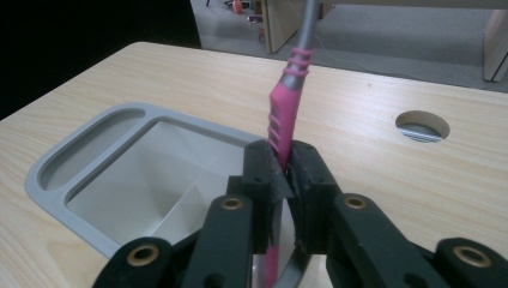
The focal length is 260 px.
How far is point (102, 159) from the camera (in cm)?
13.6
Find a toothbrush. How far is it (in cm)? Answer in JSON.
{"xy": [286, 93], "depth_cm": 8.3}
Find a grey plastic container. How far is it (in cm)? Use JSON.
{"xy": [127, 181], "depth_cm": 15.3}
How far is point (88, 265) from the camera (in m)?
0.215
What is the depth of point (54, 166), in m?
0.143
